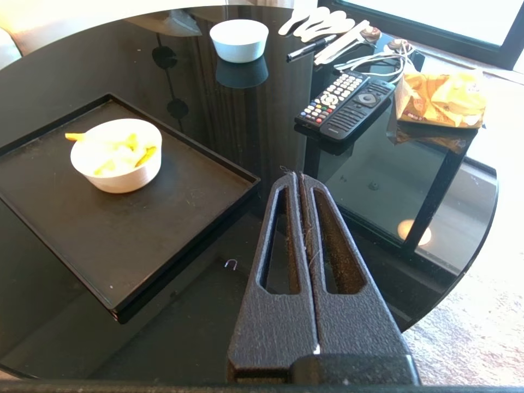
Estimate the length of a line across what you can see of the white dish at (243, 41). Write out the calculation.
Real span ≈ 10.9 cm
Edge pixels: (212, 41), (266, 41)
Span in the image = 266 − 212 = 54 px
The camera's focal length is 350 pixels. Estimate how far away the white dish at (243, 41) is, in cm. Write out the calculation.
Depth = focal length × real span ÷ span in the image = 350 × 10.9 ÷ 54 = 70.6 cm
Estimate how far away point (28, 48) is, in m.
0.957
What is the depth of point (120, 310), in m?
0.376
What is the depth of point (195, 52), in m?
0.773
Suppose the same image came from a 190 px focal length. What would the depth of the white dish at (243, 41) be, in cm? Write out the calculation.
Depth = focal length × real span ÷ span in the image = 190 × 10.9 ÷ 54 = 38.4 cm
